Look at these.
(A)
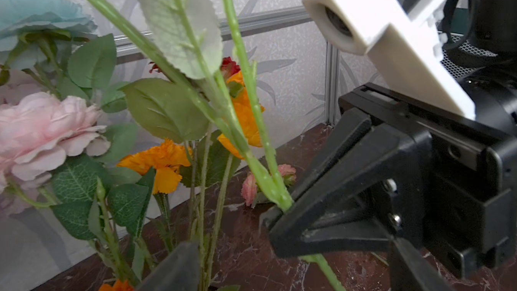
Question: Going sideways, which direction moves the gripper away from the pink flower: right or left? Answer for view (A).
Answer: right

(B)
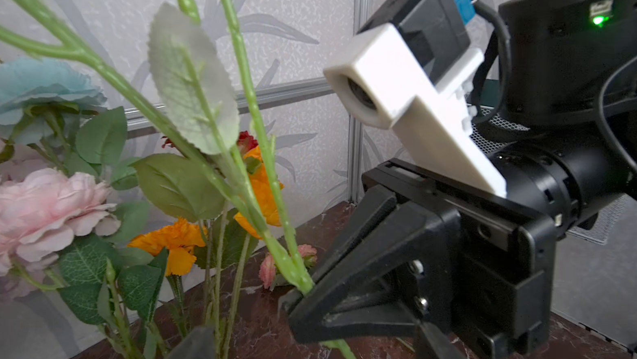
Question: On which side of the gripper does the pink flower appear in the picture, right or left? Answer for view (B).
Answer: left

